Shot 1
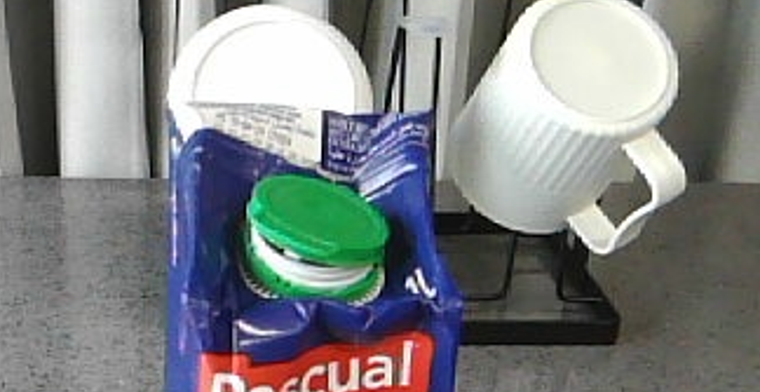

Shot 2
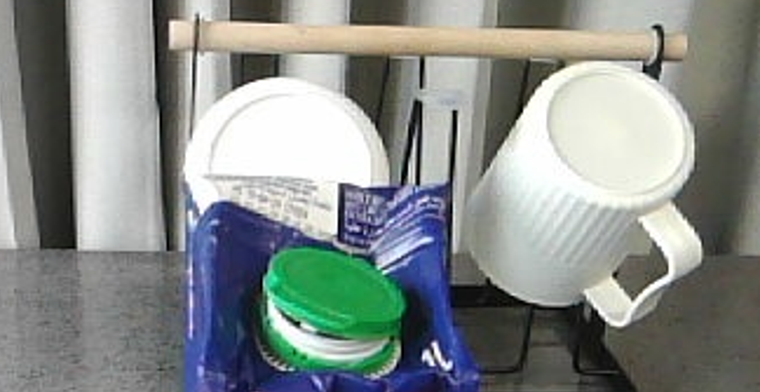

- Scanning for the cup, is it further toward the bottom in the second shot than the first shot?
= yes
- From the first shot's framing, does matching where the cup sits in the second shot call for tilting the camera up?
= yes
